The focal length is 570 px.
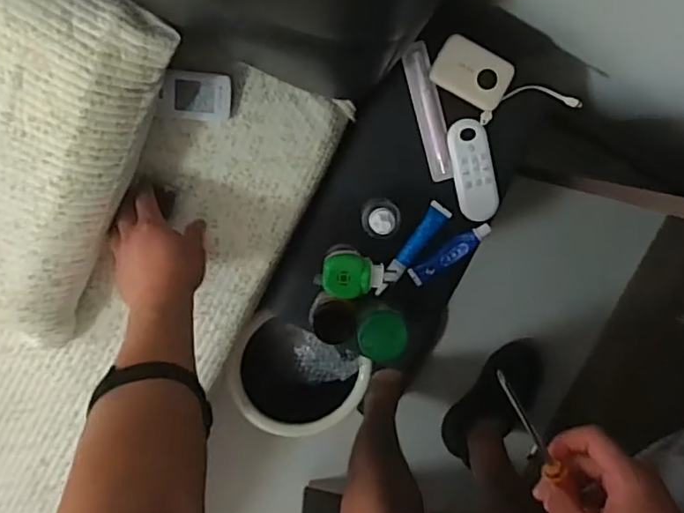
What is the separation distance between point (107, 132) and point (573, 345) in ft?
3.588

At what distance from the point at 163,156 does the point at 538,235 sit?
2.827 feet

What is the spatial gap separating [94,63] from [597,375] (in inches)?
47.17

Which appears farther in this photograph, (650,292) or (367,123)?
(650,292)

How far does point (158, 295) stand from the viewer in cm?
52.8

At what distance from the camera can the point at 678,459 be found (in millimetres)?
1162

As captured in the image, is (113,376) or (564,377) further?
(564,377)

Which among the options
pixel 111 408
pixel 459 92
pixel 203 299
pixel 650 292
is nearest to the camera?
pixel 111 408

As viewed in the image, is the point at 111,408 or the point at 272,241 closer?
the point at 111,408

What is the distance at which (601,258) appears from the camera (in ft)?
4.040

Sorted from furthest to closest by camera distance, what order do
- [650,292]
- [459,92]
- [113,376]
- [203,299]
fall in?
[650,292], [203,299], [459,92], [113,376]

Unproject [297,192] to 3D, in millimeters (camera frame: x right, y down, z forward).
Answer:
(-50, -80, 686)

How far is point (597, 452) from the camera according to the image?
1.369 feet

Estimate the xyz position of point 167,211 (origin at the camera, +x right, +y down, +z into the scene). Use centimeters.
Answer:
(-18.9, -5.3, 64.4)

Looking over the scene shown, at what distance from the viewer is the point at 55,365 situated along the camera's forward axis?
28.24 inches

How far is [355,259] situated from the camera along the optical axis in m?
0.606

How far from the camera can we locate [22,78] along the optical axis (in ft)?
1.658

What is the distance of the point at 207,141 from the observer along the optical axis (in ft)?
2.149

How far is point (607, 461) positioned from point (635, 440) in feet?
3.345

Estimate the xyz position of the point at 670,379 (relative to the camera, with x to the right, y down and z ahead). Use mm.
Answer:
(726, 266, 1224)

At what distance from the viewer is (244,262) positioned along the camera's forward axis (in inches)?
27.28

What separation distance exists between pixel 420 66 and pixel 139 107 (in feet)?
0.991

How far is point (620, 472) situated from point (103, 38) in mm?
529
